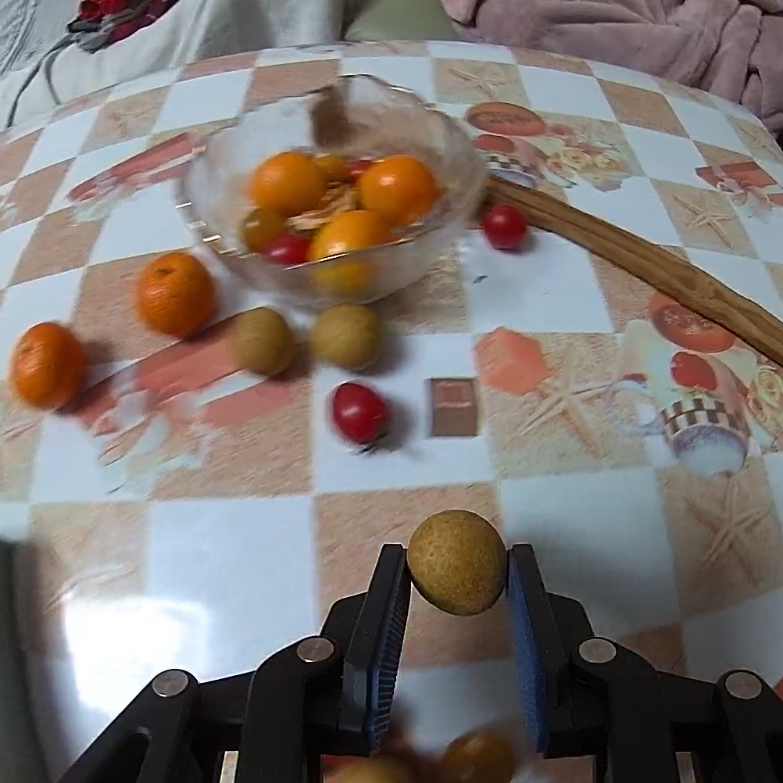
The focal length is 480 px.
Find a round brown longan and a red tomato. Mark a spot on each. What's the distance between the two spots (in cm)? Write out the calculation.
Round brown longan: at (458, 563), depth ≈ 10.7 cm
Red tomato: at (359, 409), depth ≈ 15.8 cm
Gap across the image ≈ 5.0 cm
Depth gap = 15.8 - 10.7 = 5.1 cm
Total distance = √(gap across the image² + depth gap²) = √(5.0² + 5.1²) = 7.1 cm
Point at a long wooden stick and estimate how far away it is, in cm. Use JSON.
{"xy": [711, 299], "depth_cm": 21.6}
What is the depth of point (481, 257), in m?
0.215
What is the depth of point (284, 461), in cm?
16.7
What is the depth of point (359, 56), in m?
0.269
